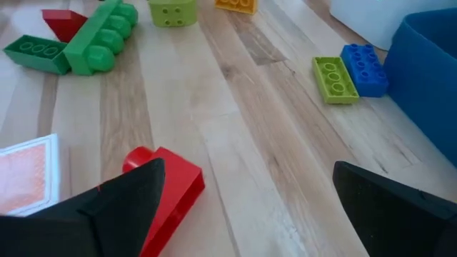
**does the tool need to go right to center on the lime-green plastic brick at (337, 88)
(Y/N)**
Y

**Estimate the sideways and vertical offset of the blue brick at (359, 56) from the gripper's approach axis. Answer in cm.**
The gripper should go 13.3 cm right and 4.1 cm up.

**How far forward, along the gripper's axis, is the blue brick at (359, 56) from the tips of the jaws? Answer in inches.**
It's 6.7 in.

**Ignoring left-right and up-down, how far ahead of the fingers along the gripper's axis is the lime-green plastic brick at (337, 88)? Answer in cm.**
Estimated 14.7 cm.

